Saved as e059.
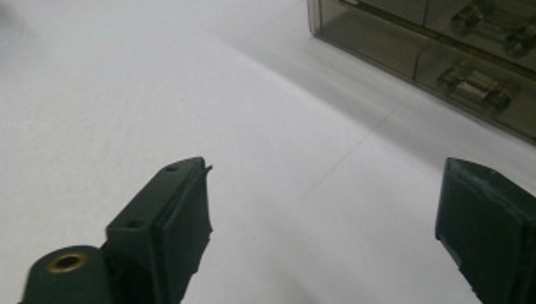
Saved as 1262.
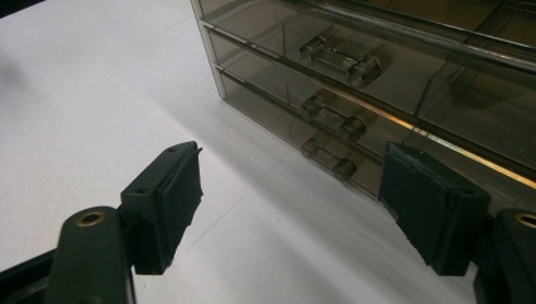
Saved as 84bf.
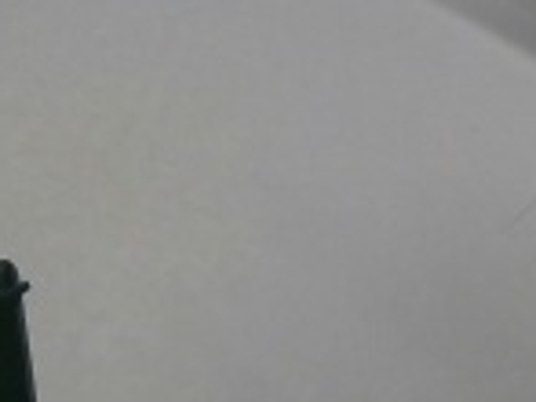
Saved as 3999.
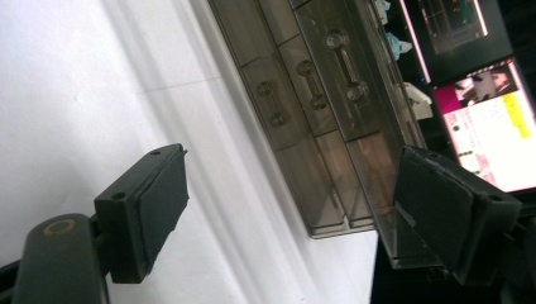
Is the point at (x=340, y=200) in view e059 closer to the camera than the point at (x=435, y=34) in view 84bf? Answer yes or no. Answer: Yes.
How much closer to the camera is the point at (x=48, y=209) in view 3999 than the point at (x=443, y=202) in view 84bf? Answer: 4.6 in.
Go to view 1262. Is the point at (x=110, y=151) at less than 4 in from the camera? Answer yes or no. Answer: No.
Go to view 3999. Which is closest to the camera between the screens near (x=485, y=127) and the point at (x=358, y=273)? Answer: The point at (x=358, y=273).
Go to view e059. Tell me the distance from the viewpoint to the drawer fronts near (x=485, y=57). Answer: 6.9 in.
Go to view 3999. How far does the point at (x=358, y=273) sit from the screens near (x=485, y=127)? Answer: 58.2 in.
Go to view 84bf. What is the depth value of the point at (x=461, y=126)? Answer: 8.8 in.
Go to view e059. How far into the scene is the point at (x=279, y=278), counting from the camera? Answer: 6.3 in.
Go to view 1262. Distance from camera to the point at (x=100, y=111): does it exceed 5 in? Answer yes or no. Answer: Yes.
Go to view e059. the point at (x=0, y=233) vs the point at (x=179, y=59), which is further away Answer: The point at (x=179, y=59).
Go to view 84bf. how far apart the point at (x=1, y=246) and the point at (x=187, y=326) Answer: 2.5 in.
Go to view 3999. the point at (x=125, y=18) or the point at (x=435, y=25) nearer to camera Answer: The point at (x=125, y=18).
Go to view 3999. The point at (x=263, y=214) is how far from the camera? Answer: 7.5 in.
